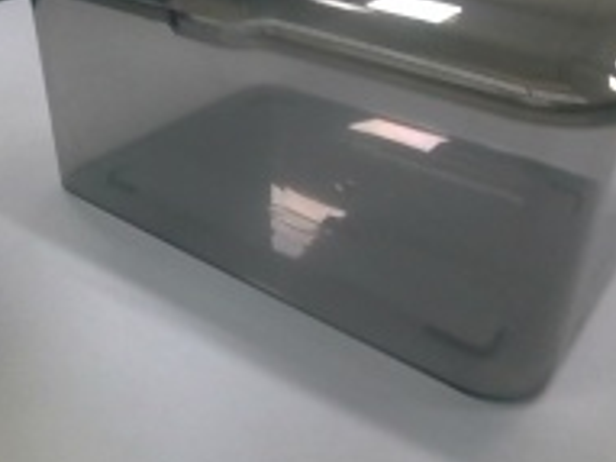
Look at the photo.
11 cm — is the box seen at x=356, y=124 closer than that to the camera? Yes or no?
No.

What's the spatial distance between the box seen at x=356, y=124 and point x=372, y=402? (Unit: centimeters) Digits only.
8.5

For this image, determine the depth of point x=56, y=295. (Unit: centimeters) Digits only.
25.4

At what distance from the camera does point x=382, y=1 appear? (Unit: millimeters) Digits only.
215

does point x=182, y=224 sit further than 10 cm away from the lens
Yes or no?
Yes.

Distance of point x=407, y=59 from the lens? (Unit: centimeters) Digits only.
18.4

